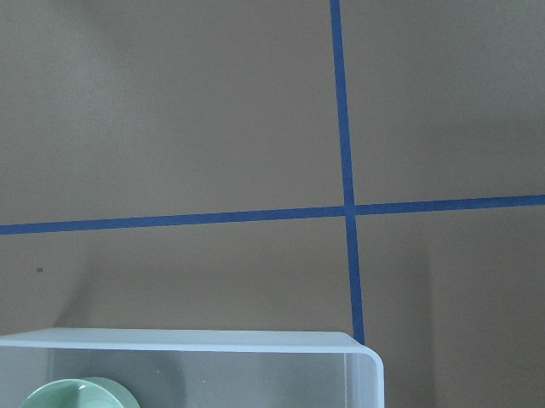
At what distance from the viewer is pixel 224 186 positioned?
1.322 ft

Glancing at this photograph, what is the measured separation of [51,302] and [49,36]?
0.29 metres

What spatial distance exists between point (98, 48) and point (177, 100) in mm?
111

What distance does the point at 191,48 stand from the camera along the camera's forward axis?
1.391 ft

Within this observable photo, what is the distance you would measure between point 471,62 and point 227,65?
9.75 inches

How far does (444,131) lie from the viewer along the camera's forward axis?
0.39 meters

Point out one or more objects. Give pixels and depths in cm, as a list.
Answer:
- bowl (81, 394): 38.4 cm

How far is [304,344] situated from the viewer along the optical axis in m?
0.29

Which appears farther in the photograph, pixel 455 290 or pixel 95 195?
pixel 95 195

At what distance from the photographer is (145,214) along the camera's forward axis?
406mm

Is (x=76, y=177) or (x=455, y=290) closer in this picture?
(x=455, y=290)

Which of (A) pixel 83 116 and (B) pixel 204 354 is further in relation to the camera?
(A) pixel 83 116

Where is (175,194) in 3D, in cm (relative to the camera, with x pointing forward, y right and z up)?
(40.6, -10.0, 1.2)

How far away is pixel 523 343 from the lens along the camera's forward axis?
0.36 m

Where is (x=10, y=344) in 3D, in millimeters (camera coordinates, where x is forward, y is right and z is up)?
(297, -198, -105)

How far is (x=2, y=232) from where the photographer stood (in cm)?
41.7

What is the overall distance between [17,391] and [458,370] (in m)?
0.43

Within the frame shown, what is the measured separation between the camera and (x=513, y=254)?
0.37 metres
